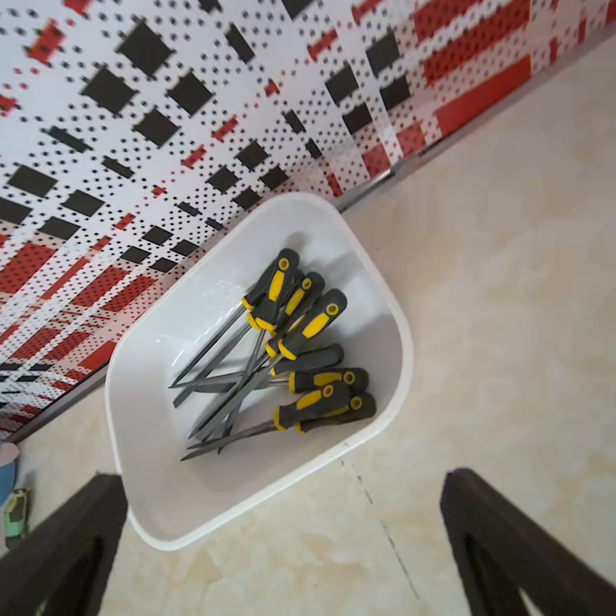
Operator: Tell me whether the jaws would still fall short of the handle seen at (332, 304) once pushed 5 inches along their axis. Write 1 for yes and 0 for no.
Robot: 1
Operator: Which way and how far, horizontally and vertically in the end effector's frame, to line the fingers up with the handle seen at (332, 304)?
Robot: 1.5 inches to the right, 1.0 inches down
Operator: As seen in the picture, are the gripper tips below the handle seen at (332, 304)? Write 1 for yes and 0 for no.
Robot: 1
